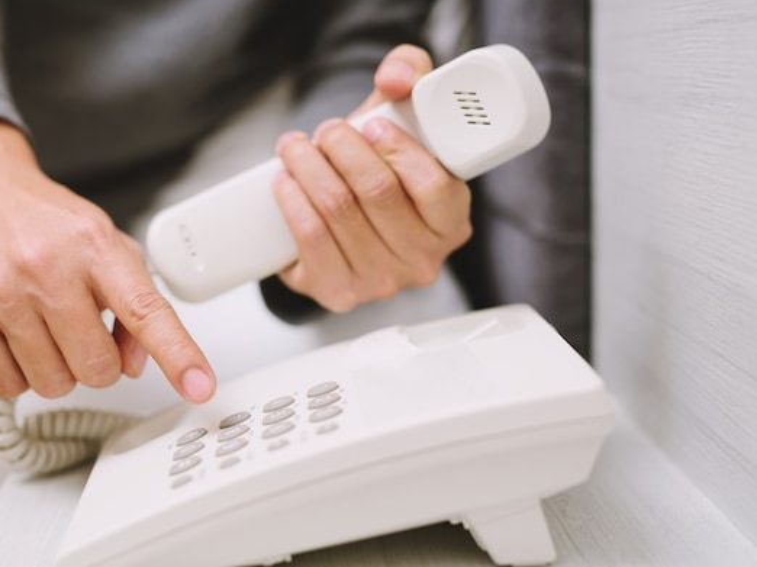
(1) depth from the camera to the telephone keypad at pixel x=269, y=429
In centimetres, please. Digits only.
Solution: 50.0
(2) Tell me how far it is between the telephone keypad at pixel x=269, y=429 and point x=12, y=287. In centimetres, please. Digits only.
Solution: 14.1
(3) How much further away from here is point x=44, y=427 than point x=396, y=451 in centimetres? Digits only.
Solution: 13.3
